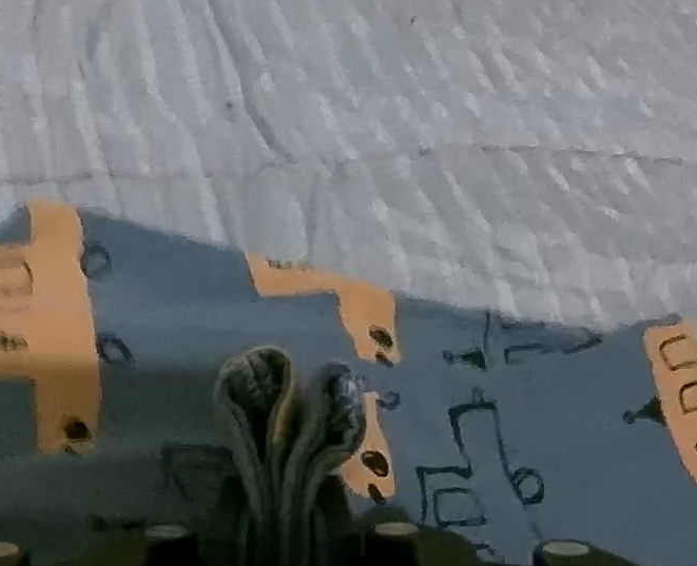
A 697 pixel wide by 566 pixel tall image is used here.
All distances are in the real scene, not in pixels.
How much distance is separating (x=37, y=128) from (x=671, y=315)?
0.251 m

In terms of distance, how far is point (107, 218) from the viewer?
9.05 inches

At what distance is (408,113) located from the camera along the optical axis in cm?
33.2

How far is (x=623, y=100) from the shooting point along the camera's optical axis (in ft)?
1.313

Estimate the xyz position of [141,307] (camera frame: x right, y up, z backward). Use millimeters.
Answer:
(-57, -7, -211)

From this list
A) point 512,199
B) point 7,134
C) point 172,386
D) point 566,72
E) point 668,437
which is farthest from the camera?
point 566,72

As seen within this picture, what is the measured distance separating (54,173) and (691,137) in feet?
1.067

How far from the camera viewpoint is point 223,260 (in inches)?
9.07

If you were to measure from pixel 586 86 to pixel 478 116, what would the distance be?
0.091 m

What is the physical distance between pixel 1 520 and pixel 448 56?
297 mm

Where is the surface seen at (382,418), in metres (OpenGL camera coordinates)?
(0.009, -0.037, -0.209)

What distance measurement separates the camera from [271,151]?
11.71 inches

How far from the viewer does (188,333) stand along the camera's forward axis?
210 millimetres

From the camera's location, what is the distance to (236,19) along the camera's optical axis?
1.163 ft

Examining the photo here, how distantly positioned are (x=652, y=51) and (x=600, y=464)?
0.339 metres

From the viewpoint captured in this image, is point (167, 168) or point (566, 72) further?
point (566, 72)

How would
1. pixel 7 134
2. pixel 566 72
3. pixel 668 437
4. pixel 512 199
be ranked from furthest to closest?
1. pixel 566 72
2. pixel 512 199
3. pixel 7 134
4. pixel 668 437

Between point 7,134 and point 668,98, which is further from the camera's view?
point 668,98

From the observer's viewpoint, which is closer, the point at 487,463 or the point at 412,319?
the point at 487,463

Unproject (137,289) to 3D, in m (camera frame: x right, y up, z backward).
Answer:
(-0.060, -0.002, -0.215)

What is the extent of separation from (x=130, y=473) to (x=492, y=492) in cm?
9.5

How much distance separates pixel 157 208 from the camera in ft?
0.856

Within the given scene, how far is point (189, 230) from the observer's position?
10.11 inches
